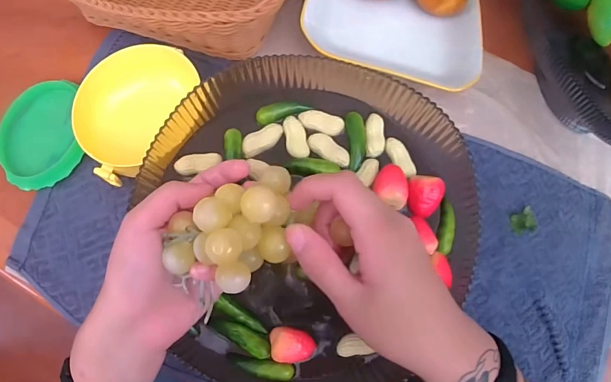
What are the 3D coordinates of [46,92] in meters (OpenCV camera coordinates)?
(-0.275, -0.105, 0.352)

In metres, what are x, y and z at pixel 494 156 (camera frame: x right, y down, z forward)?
(0.206, -0.032, 0.393)

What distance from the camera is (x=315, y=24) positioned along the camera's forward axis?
15.54 inches

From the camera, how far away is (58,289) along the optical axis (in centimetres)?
33.0

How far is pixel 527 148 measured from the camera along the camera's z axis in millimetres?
395

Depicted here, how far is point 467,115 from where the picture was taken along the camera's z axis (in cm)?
40.7

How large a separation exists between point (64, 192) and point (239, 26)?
246 mm

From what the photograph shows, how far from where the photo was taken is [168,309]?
23.0cm

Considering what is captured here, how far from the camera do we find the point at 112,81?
1.099 feet

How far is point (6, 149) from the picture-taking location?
0.349 metres

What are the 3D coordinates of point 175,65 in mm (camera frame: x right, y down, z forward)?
(-123, -121, 353)

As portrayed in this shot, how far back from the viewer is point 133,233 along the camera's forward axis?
22.1 centimetres

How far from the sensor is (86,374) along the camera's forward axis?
0.212 meters
